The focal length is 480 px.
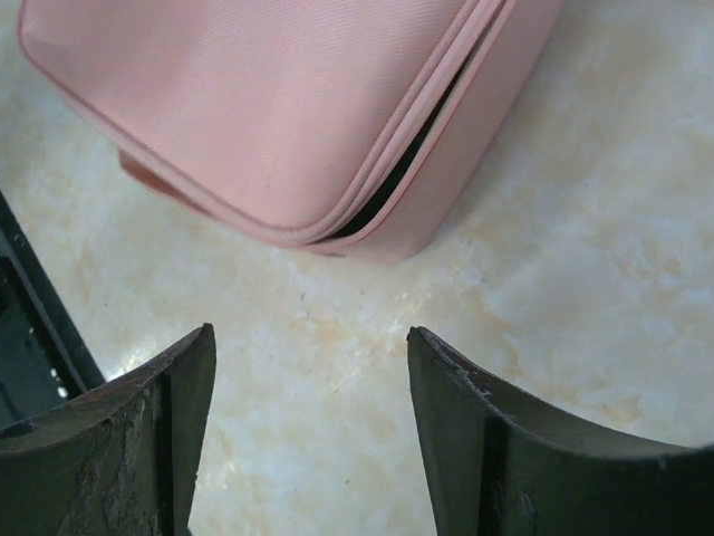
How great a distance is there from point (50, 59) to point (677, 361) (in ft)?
1.208

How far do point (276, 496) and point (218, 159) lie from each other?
22.2 centimetres

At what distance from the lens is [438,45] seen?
0.192m

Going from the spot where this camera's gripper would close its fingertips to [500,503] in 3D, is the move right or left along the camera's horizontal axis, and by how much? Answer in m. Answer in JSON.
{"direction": "right", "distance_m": 0.036}

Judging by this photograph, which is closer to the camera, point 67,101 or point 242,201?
point 242,201

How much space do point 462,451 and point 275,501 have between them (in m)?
0.258

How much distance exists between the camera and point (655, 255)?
0.805 ft

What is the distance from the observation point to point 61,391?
379 mm

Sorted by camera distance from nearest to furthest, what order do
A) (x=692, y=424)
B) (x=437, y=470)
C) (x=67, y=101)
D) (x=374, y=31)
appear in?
1. (x=437, y=470)
2. (x=374, y=31)
3. (x=692, y=424)
4. (x=67, y=101)

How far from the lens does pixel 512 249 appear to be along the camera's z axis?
26.8 centimetres

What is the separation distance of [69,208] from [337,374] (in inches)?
10.58

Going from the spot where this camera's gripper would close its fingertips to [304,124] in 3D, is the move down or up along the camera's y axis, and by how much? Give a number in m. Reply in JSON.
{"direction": "up", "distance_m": 0.081}

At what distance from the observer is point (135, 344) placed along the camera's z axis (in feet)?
1.167

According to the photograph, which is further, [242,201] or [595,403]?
[595,403]

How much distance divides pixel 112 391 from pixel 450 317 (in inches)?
8.34

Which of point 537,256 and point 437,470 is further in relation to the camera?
point 537,256

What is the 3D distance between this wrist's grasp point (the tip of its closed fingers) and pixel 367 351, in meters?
0.150

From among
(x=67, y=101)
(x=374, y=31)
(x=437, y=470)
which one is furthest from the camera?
(x=67, y=101)

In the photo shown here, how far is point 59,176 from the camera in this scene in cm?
39.0

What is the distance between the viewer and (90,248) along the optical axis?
1.229 feet

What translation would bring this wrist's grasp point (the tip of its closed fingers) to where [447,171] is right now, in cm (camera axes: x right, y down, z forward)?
(5.5, -6.5, 7.5)

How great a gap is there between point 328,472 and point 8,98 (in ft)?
1.405

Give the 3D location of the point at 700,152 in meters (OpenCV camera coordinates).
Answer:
(0.164, -0.055, 0.241)

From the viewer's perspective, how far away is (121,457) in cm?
7.6

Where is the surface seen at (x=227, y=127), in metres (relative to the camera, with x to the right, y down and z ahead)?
(-0.058, -0.062, 0.211)

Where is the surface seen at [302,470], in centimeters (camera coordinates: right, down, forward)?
(-3.5, 13.0, 30.6)

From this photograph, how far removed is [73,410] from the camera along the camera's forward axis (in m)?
0.082
